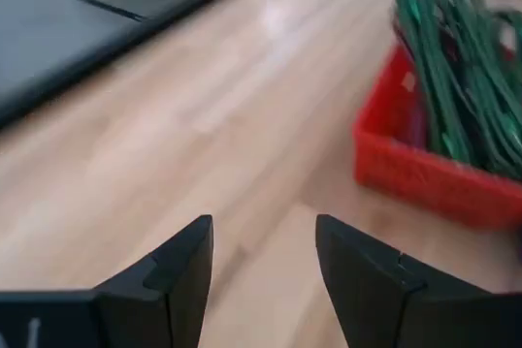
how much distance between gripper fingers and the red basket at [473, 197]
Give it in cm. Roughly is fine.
~15 cm
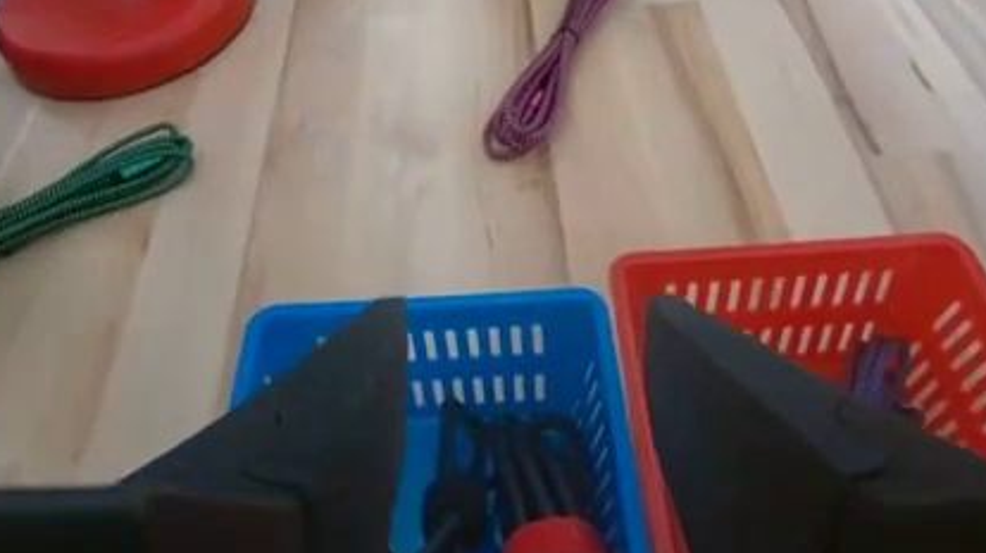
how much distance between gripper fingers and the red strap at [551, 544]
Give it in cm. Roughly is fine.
~12 cm
